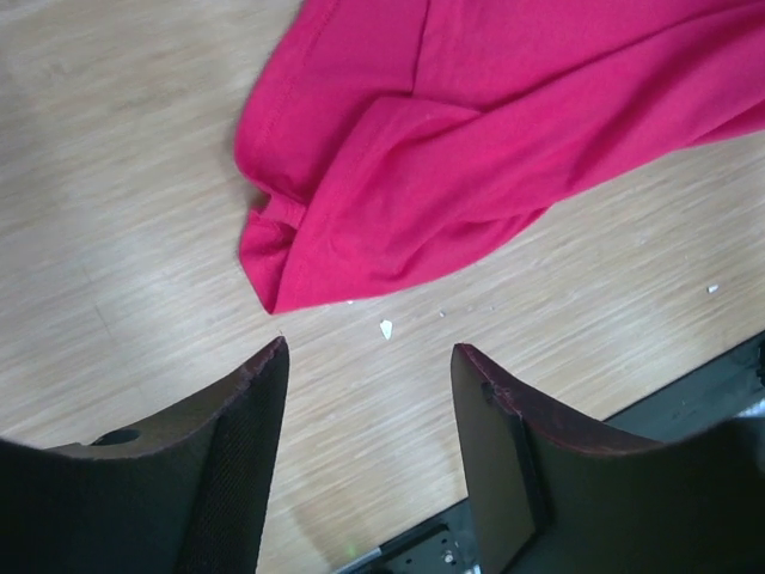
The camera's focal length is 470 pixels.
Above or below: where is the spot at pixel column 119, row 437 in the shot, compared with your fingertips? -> Below
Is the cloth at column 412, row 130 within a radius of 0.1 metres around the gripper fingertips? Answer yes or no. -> No
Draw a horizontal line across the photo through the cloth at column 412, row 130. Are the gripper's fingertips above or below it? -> Below
